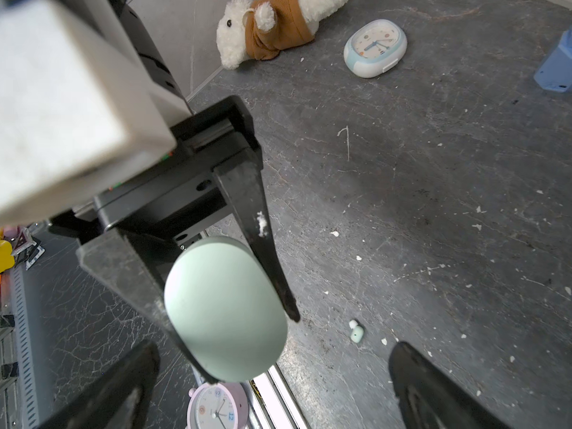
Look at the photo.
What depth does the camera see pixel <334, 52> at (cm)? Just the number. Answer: 52.1
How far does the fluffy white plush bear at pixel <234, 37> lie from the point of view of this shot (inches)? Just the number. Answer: 20.0
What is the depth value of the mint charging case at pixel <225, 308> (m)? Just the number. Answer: 0.095
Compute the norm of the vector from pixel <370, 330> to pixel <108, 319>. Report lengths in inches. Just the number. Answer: 19.5
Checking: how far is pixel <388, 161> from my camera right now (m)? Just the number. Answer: 0.419
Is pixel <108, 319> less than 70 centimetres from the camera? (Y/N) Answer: Y
